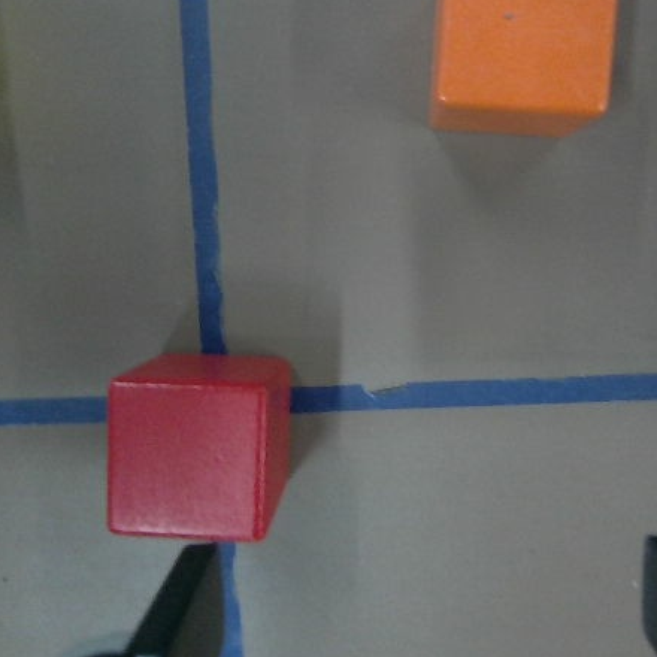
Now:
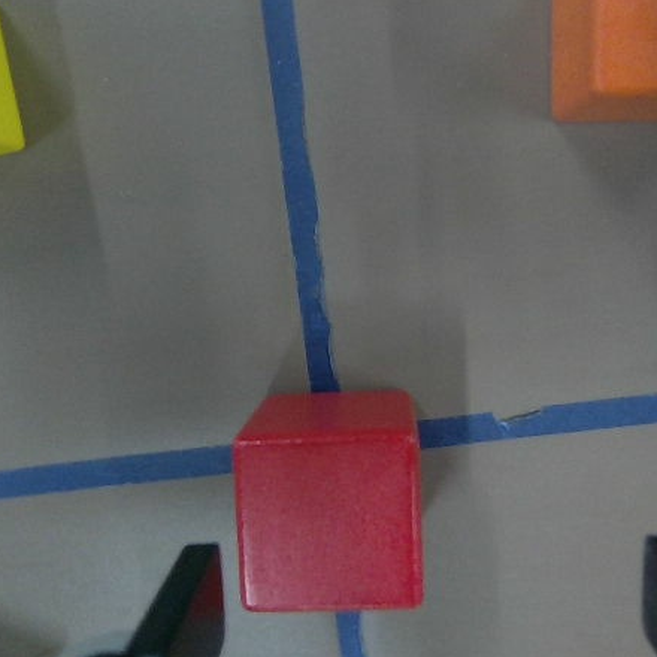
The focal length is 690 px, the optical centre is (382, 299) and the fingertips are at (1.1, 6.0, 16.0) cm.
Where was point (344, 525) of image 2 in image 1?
[203, 464]
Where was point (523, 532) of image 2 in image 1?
[382, 494]
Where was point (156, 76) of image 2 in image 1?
[82, 59]
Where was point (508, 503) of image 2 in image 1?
[370, 468]
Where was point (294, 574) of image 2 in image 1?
[156, 504]
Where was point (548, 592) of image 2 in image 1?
[402, 550]
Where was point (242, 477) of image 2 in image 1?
[115, 414]
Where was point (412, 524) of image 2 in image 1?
[261, 467]
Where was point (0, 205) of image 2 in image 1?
out of view
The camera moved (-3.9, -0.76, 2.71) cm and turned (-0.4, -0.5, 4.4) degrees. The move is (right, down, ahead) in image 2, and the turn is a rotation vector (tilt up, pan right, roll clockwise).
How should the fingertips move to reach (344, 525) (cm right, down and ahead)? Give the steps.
In image 1: (203, 464)
Lens distortion: small
Without the rotation = (203, 464) rotated by (0.4, 0.5, -4.4) degrees = (223, 472)
Parallax in x = 223 - 344 = -121 px
Pixels from centre = 223 - 382 = -159 px
Depth = (focal length * move right - pixels from centre * move ahead) / parallax = (690 * (-3.9) - (-159) * 2.71) / (-121) = (-2691 - (-430.89)) / (-121) = -2260.11 / (-121) = 18.7 cm
Right of the camera = (x - centre x) * depth / focal length = (344 - 382) * 18.7 / 690 = -1.0 cm
Down from the camera = (y - centre y) * depth / focal length = (525 - 299) * 18.7 / 690 = 6.1 cm
Offset = (right, down, depth) - fingertips = (-1.0, 6.1, 18.7) - (1.1, 6.0, 16.0) = (-2.1, 0.1, 2.7) cm
Between the fingers? no
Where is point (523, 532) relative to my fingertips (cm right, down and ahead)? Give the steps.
In image 1: (382, 494)
Lens distortion: small
Without the rotation = (382, 494) rotated by (0.4, 0.5, -4.4) degrees = (403, 488)
Parallax in x = 403 - 523 = -120 px
Pixels from centre = 403 - 382 = 21 px
Depth = (focal length * move right - pixels from centre * move ahead) / parallax = (690 * (-3.9) - 21 * 2.71) / (-120) = (-2691 - 56.91) / (-120) = -2747.91 / (-120) = 22.9 cm
Right of the camera = (x - centre x) * depth / focal length = (523 - 382) * 22.9 / 690 = 4.7 cm
Down from the camera = (y - centre y) * depth / focal length = (532 - 299) * 22.9 / 690 = 7.7 cm
Offset = (right, down, depth) - fingertips = (4.7, 7.7, 22.9) - (1.1, 6.0, 16.0) = (3.6, 1.7, 6.9) cm
Between the fingers? no
